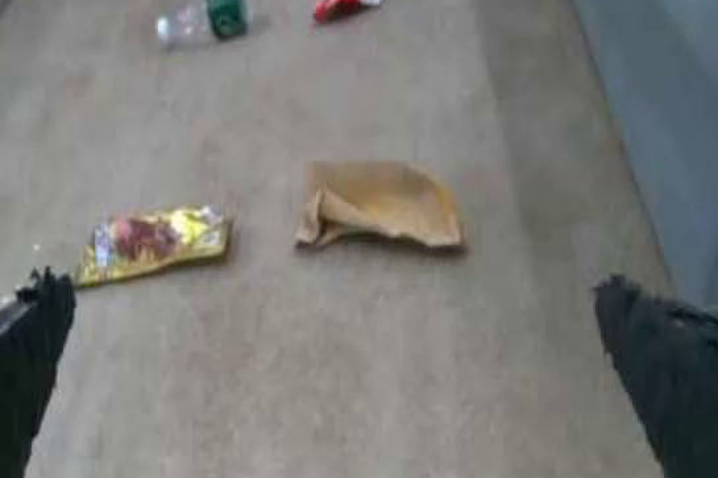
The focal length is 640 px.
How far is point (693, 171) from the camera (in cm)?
50.9
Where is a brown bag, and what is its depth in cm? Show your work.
Position in the image: (391, 200)
Endpoints: (306, 204), (455, 205)
Size in the image = sqrt((455 - 306)^2 + (205 - 204)^2) = 149 px
True size: about 15.7 cm
Depth = focal length * true size / size in the image = 640 * 15.7 / 149 = 67.4 cm
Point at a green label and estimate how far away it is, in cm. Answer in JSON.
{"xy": [225, 5], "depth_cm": 102.5}
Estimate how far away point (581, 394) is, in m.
0.546
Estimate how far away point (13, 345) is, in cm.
10.4
